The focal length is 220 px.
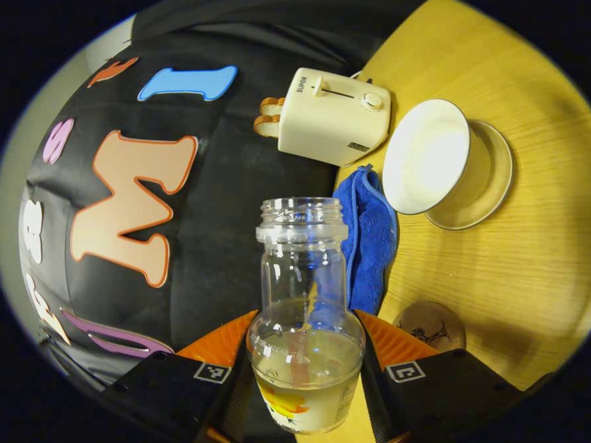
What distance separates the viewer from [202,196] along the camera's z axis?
0.394 meters

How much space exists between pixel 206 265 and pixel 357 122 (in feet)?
1.281

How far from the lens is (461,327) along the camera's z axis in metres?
0.103

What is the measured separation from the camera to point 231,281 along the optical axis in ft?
1.359

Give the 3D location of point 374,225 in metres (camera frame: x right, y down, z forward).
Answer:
(0.092, 0.005, 0.236)

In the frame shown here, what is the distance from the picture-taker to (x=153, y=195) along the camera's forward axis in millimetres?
362

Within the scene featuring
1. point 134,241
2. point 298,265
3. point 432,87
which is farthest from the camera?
point 134,241

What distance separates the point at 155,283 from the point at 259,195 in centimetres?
31.4

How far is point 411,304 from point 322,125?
0.242m

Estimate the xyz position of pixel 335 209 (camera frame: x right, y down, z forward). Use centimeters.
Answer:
(1.7, -0.6, 9.0)

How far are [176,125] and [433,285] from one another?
54.4 cm

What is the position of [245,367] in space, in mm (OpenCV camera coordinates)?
(-24, 74, 73)

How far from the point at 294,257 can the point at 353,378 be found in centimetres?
7.5

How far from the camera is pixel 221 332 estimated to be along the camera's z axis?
0.096 metres

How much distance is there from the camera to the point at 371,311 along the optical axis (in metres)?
0.230

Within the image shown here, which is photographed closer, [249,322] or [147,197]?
[249,322]

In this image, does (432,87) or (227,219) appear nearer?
(432,87)

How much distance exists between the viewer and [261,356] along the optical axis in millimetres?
78

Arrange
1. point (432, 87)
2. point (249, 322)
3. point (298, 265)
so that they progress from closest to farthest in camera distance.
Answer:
point (298, 265)
point (249, 322)
point (432, 87)

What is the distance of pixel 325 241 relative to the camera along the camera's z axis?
8.5 centimetres

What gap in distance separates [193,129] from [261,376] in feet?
1.595

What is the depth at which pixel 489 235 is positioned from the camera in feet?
0.349

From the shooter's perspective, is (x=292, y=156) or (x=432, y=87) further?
(x=292, y=156)
